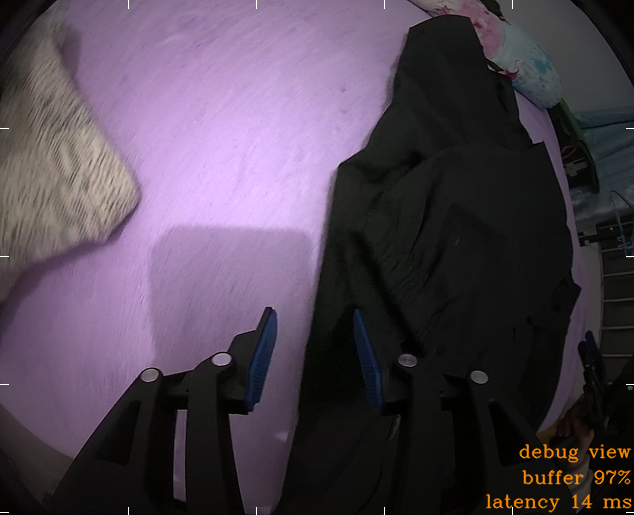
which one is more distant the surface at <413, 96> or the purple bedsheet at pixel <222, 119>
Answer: The surface at <413, 96>.
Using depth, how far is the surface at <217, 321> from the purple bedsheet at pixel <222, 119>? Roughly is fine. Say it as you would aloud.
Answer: Six inches.
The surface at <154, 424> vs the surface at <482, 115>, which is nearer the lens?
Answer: The surface at <154, 424>.
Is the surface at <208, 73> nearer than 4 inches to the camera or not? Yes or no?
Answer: No.
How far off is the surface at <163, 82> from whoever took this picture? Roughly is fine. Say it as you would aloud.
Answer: Five inches.
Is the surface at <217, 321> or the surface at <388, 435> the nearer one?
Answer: The surface at <217, 321>.
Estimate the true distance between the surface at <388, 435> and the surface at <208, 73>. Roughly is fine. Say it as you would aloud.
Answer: Fourteen inches.
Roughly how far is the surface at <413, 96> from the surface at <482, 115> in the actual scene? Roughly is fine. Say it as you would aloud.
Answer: Four inches.
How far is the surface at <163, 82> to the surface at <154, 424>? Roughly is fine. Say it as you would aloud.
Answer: Nine inches.
